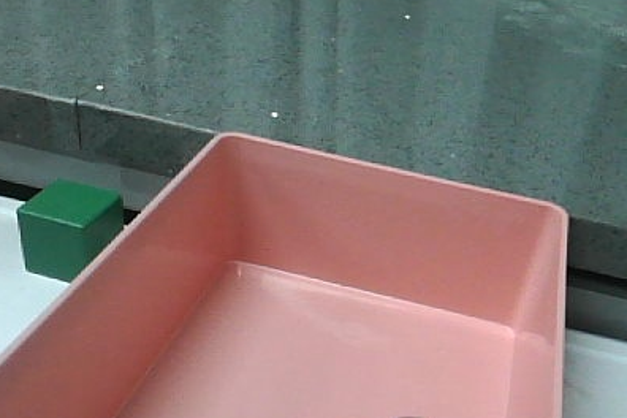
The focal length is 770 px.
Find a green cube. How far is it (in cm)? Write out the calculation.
Position in the image: (72, 219)
Opposite edges: (25, 263), (101, 188)
Size in pixels = √((101 - 25)² + (263 - 188)²) = 107 px
Physical size ≈ 7.1 cm
Depth = focal length × physical size / size in pixels = 770 × 7.1 / 107 = 51.1 cm
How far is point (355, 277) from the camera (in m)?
0.558
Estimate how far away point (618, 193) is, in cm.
54.8
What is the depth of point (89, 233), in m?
0.522
